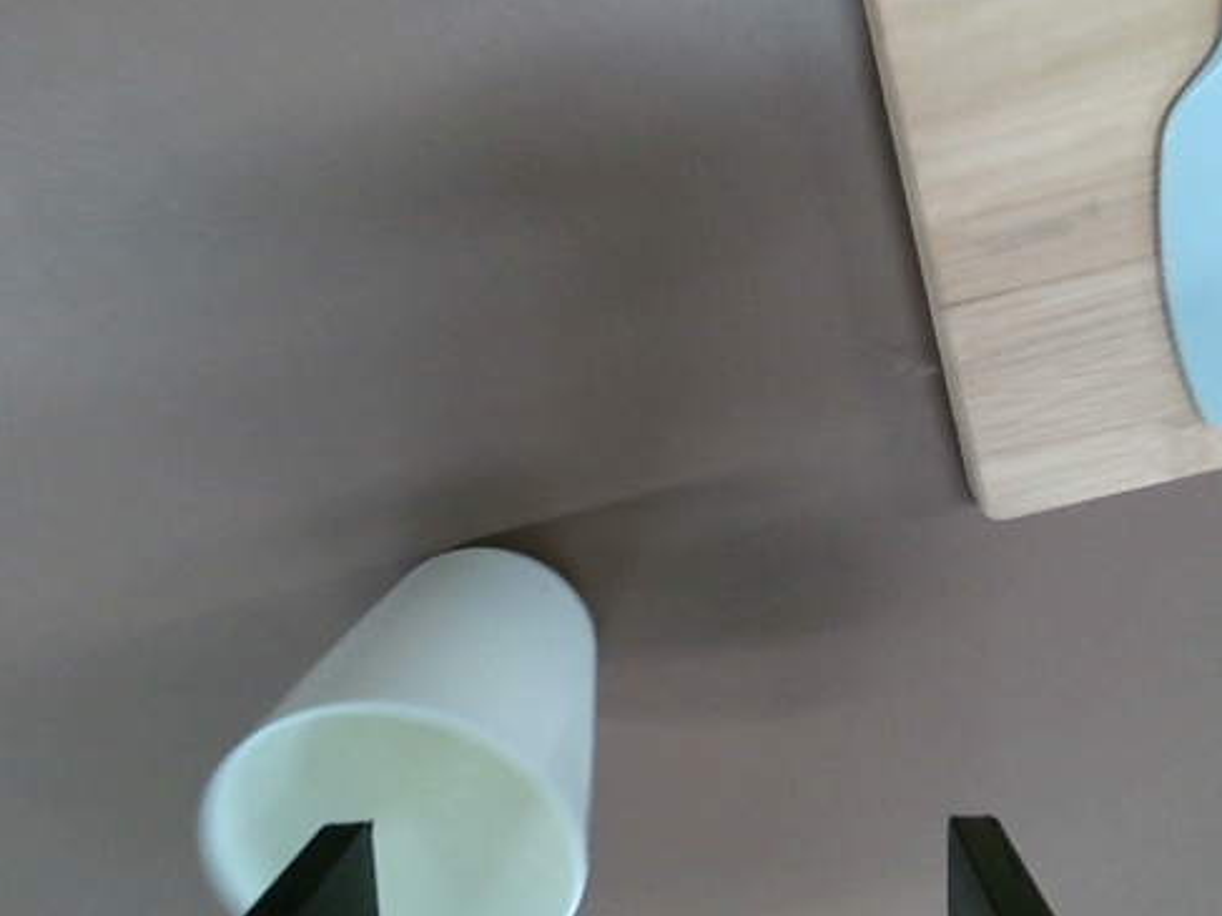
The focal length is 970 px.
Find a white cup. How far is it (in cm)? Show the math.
Location: (495, 628)
Opposite edges: (316, 667), (570, 914)
Apparent span = √((570 - 316)² + (914 - 667)²) = 354 px
True span ≈ 7.2 cm
Distance from the camera = focal length · true span / apparent span = 970 · 7.2 / 354 = 19.7 cm
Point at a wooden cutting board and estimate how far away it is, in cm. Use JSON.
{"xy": [1047, 6], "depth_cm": 18.8}
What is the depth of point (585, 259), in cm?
22.2
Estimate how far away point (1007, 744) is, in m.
0.27
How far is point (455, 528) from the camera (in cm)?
25.1
